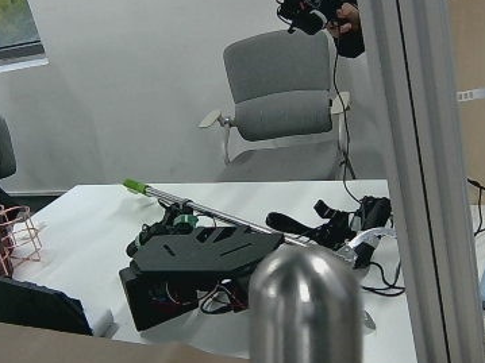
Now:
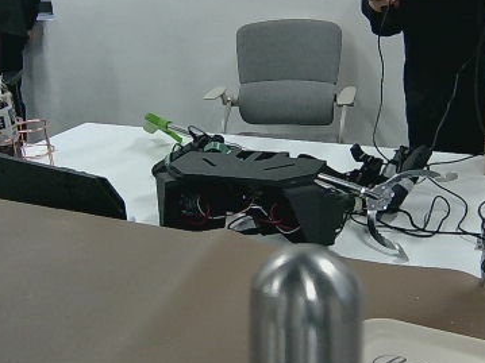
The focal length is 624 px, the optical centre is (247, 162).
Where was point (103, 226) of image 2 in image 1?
[64, 345]
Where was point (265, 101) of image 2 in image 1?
[263, 117]
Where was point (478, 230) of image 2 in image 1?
hidden
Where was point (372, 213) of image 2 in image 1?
hidden
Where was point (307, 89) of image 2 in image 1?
[301, 100]
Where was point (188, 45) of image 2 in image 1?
[180, 70]
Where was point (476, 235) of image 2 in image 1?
hidden
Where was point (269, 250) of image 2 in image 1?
out of view
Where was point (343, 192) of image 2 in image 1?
hidden
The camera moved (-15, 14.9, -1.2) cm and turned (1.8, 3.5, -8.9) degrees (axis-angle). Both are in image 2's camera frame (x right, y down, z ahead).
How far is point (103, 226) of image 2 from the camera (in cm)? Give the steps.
Same point in image 1: (64, 345)
Lens distortion: small
With the camera's turn undone = (64, 345) rotated by (-1.8, -3.5, 8.9) degrees = (-9, 336)
Shift in x = -9 - 103 = -112 px
Pixels from centre = -9 - 247 = -256 px
Depth = (focal length * move right - pixels from centre * move ahead) / shift = (624 * (-15) - (-256) * (-1.2)) / (-112) = (-9360 - 307.2) / (-112) = -9667.2 / (-112) = 86.3 cm
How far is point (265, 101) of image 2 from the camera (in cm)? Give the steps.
Same point in image 1: (263, 117)
Lens distortion: small
With the camera's turn undone = (263, 117) rotated by (-1.8, -3.5, 8.9) degrees = (230, 137)
Shift in y = 137 - 101 = 36 px
Pixels from centre = 137 - 162 = -25 px
Depth = (focal length * move down - pixels from centre * move ahead) / shift = (624 * 14.9 - (-25) * (-1.2)) / 36 = (9297.6 - 30) / 36 = 9267.6 / 36 = 257.4 cm
